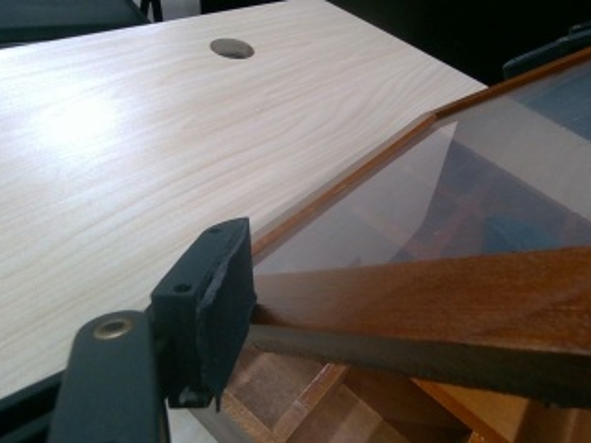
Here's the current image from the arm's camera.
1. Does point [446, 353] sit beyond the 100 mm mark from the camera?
No
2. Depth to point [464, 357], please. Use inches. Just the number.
2.5
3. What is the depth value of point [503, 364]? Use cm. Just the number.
5.9
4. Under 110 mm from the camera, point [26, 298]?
No
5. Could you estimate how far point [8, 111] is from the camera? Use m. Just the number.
0.330
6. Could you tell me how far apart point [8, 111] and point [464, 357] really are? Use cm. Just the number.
38.1
